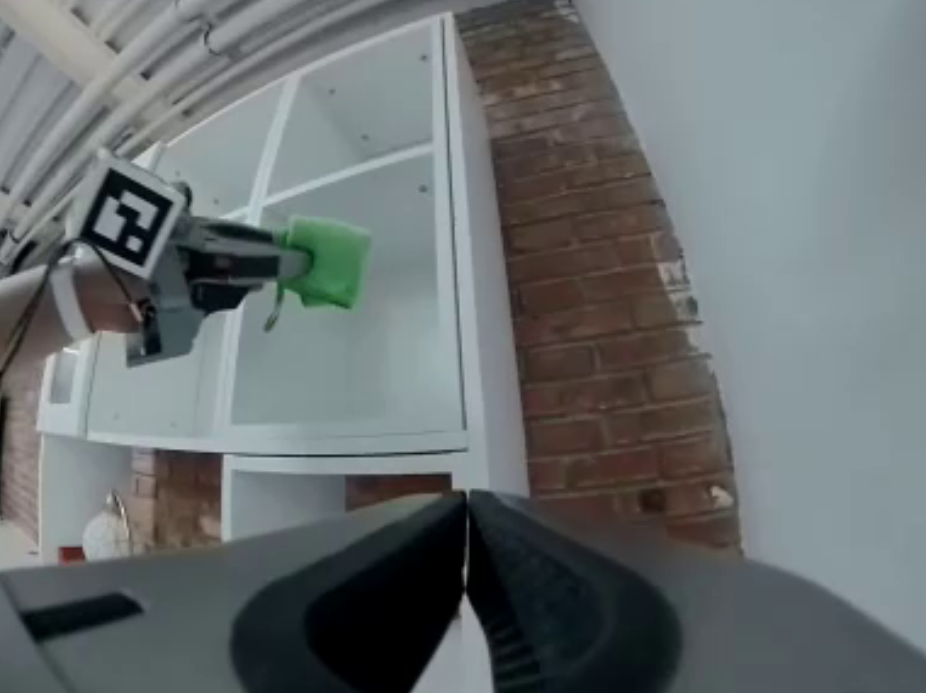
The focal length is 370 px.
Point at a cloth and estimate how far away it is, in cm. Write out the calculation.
Pixel: (319, 266)
Edge pixels: (323, 217), (323, 305)
Span in the image = 305 - 217 = 88 px
Physical span ≈ 8.6 cm
Distance = focal length × physical span / span in the image = 370 × 8.6 / 88 = 36.2 cm
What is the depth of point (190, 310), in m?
0.257
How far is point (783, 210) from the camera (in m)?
0.282
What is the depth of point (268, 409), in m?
0.419
